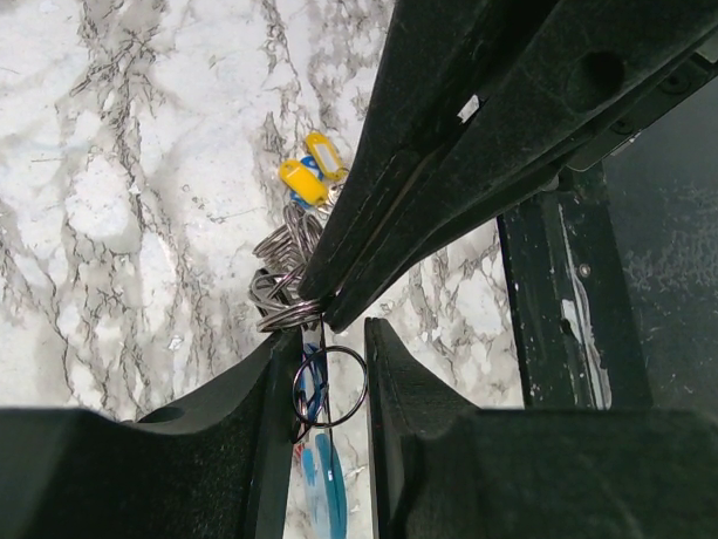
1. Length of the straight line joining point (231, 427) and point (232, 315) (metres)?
0.282 metres
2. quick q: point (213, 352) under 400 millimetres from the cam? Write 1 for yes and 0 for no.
1
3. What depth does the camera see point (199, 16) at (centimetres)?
40.8 centimetres
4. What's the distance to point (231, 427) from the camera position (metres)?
0.068 metres
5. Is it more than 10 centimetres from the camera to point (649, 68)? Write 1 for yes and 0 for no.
0
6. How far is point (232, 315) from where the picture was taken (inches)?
13.4 inches
